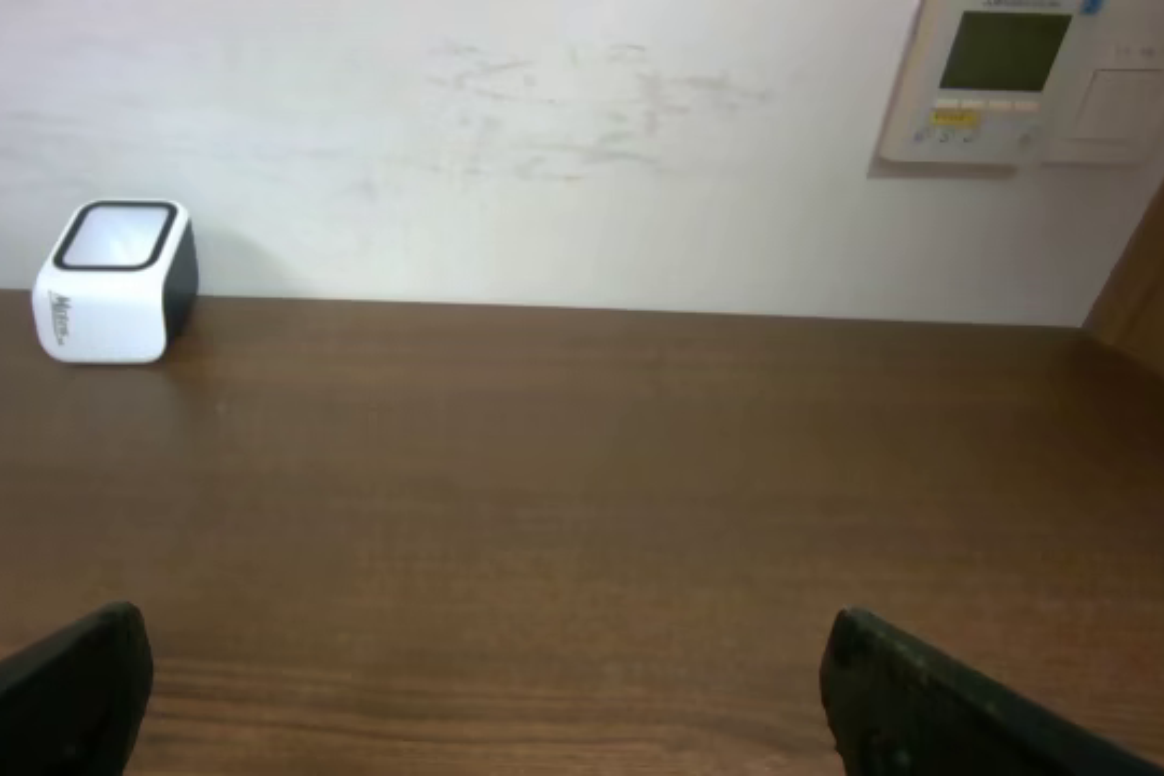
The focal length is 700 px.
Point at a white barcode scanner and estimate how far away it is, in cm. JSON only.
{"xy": [117, 276], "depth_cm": 49.1}
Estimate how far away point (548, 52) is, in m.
0.538
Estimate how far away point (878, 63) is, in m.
0.545
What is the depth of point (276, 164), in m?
0.579
